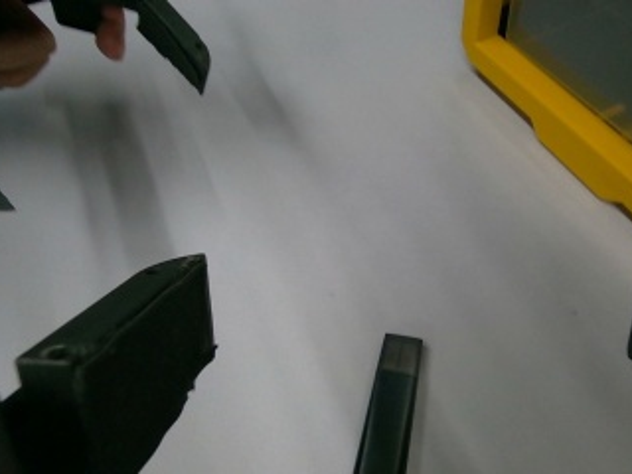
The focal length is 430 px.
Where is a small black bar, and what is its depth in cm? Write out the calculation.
Position in the image: (390, 409)
Edge pixels: (369, 402), (414, 411)
Apparent size = √((414 − 369)² + (411 − 402)²) = 46 px
True size ≈ 1.7 cm
Depth = focal length × true size / apparent size = 430 × 1.7 / 46 = 15.9 cm
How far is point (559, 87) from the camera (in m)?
0.222
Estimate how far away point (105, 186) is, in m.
0.242
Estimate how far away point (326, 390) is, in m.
0.174
